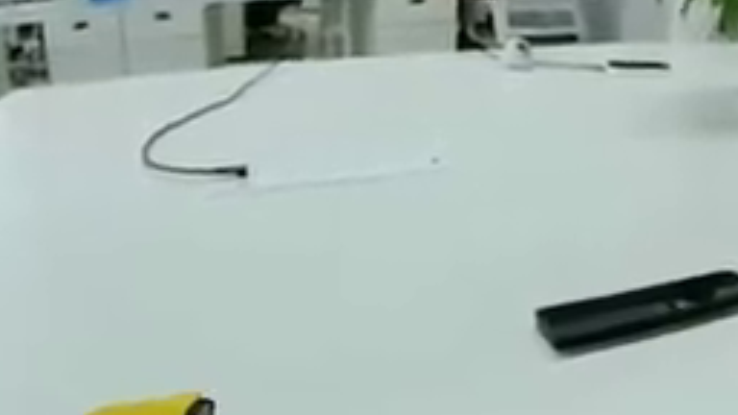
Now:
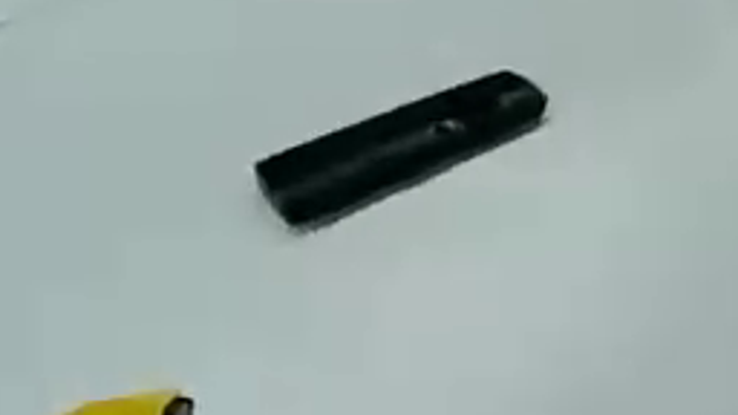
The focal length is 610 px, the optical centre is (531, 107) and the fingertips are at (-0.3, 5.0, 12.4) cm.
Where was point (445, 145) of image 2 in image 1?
[674, 316]
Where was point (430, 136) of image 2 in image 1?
[664, 309]
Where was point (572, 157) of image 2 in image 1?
out of view
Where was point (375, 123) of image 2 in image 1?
[625, 295]
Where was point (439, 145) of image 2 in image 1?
[670, 315]
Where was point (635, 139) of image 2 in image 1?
out of view
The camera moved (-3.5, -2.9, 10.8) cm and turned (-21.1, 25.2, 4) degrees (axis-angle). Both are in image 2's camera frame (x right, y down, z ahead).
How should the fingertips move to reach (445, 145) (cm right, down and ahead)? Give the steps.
In image 1: (674, 316)
Lens distortion: too large to triangulate
Estimated depth ≈ 28.0 cm
Right of the camera = (x − centre x) × depth ÷ focal length = (445 − 531) × 28.0 ÷ 610 = -3.9 cm
Down from the camera = (y − centre y) × depth ÷ focal length = (145 − 107) × 28.0 ÷ 610 = 1.7 cm
From the fingertips = (right, down, depth) − fingertips = (-3.9, 1.7, 28.0) − (-0.3, 5.0, 12.4) = (-3.6, -3.3, 15.6) cm
Would closing now pinch that exact spot? no
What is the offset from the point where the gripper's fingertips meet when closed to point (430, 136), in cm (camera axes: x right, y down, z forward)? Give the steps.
In image 1: (664, 309)
Lens distortion: too large to triangulate
Estimated depth ≈ 27.9 cm
Right of the camera = (x − centre x) × depth ÷ focal length = (430 − 531) × 27.9 ÷ 610 = -4.6 cm
Down from the camera = (y − centre y) × depth ÷ focal length = (136 − 107) × 27.9 ÷ 610 = 1.3 cm
From the fingertips = (right, down, depth) − fingertips = (-4.6, 1.3, 27.9) − (-0.3, 5.0, 12.4) = (-4.3, -3.7, 15.5) cm
Would closing now pinch that exact spot? no
